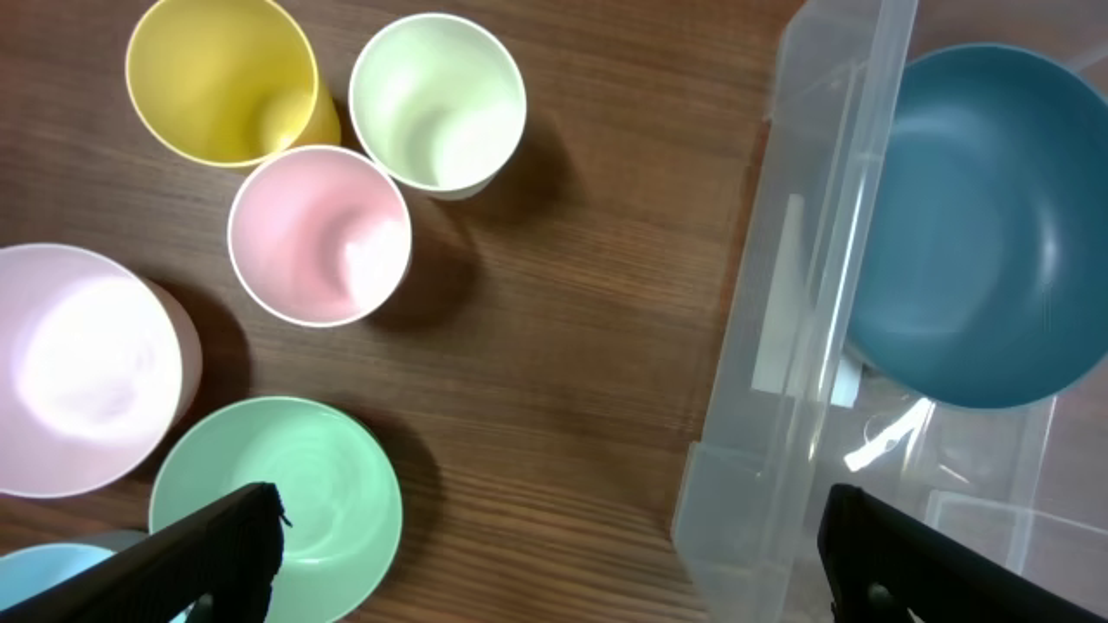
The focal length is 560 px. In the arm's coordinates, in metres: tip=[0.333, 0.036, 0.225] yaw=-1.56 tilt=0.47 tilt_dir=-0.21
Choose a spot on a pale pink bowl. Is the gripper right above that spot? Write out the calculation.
Pale pink bowl: at (321, 224)
Spot straight below the gripper: (508, 371)
Offset right in the picture ≈ -0.104 m
Offset up in the picture ≈ 0.083 m
Picture right, in the arm's axes = (cos(yaw), sin(yaw)) = (cos(-1.56), sin(-1.56)) = (0.011, -1.000)
Picture up, in the arm's axes = (-sin(yaw), cos(yaw)) = (1.000, 0.011)
Move = offset right · picture right + offset up · picture up = -0.104 · (0.011, -1.000) + 0.083 · (1.000, 0.011) = (0.082, 0.105) m
Goal = tip + move = (0.333, 0.036) + (0.082, 0.105) = (0.415, 0.141) m
Distance to move = √(0.082² + 0.105²) = 0.133 m
Lined up (within 0.02 m)? 0.133 ≥ 0.02, so no
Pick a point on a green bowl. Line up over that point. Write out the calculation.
Green bowl: at (286, 442)
Spot straight below the gripper: (508, 371)
Offset right in the picture ≈ -0.125 m
Offset up in the picture ≈ -0.040 m
Picture right, in the arm's axes = (cos(yaw), sin(yaw)) = (cos(-1.56), sin(-1.56)) = (0.011, -1.000)
Picture up, in the arm's axes = (-sin(yaw), cos(yaw)) = (1.000, 0.011)
Move = offset right · picture right + offset up · picture up = -0.125 · (0.011, -1.000) + (-0.040) · (1.000, 0.011) = (-0.041, 0.125) m
Goal = tip + move = (0.333, 0.036) + (-0.041, 0.125) = (0.292, 0.161) m
Distance to move = √((-0.041)² + 0.125²) = 0.132 m
Lined up already (within 0.02 m)? 0.132 ≥ 0.02, so no
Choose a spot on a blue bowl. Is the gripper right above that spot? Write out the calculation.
Blue bowl: at (979, 319)
Spot straight below the gripper: (508, 371)
Offset right in the picture ≈ 0.299 m
Offset up in the picture ≈ 0.032 m
Picture right, in the arm's axes = (cos(yaw), sin(yaw)) = (cos(-1.56), sin(-1.56)) = (0.011, -1.000)
Picture up, in the arm's axes = (-sin(yaw), cos(yaw)) = (1.000, 0.011)
Move = offset right · picture right + offset up · picture up = 0.299 · (0.011, -1.000) + 0.032 · (1.000, 0.011) = (0.035, -0.299) m
Goal = tip + move = (0.333, 0.036) + (0.035, -0.299) = (0.368, -0.263) m
Distance to move = √(0.035² + (-0.299)²) = 0.301 m
Lined up (within 0.02 m)? 0.301 ≥ 0.02, so no
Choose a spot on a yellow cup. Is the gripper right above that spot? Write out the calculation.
Yellow cup: at (232, 102)
Spot straight below the gripper: (508, 371)
Offset right in the picture ≈ -0.146 m
Offset up in the picture ≈ 0.144 m
Picture right, in the arm's axes = (cos(yaw), sin(yaw)) = (cos(-1.56), sin(-1.56)) = (0.011, -1.000)
Picture up, in the arm's axes = (-sin(yaw), cos(yaw)) = (1.000, 0.011)
Move = offset right · picture right + offset up · picture up = -0.146 · (0.011, -1.000) + 0.144 · (1.000, 0.011) = (0.142, 0.148) m
Goal = tip + move = (0.333, 0.036) + (0.142, 0.148) = (0.475, 0.184) m
Distance to move = √(0.142² + 0.148²) = 0.205 m
Lined up (within 0.02 m)? 0.205 ≥ 0.02, so no
